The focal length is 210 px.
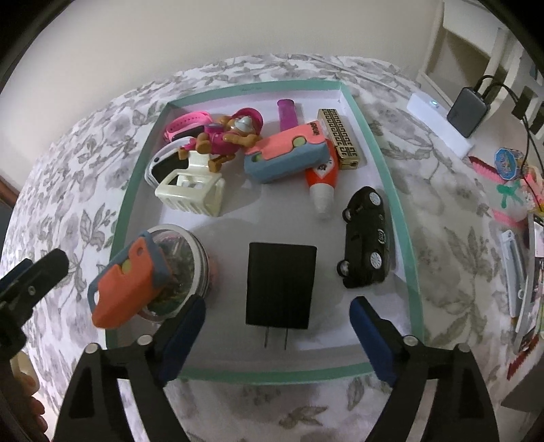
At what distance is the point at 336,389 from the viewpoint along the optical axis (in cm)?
12.0

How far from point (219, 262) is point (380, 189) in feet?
0.486

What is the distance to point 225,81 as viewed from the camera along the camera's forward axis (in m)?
0.265

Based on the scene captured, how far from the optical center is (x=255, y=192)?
0.584ft

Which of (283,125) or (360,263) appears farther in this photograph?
(283,125)

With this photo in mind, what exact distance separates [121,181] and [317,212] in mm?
239

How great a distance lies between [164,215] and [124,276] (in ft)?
0.301

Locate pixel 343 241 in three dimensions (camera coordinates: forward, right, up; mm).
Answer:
(157, 53, -1)

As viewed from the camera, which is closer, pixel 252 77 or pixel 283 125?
pixel 283 125

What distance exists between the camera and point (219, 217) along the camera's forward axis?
0.172 m

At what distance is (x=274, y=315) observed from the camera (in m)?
0.117

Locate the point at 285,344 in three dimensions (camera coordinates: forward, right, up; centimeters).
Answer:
(13.4, 0.7, -7.4)

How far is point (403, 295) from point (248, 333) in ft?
0.386

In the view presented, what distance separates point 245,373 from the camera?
116 mm

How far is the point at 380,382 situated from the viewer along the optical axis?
0.117 meters

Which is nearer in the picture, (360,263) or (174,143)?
(360,263)

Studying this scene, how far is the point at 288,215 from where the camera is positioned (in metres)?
0.168

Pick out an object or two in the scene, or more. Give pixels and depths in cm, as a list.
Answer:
- charger (280, 284): 12.1 cm
- round jar (185, 258): 13.3 cm
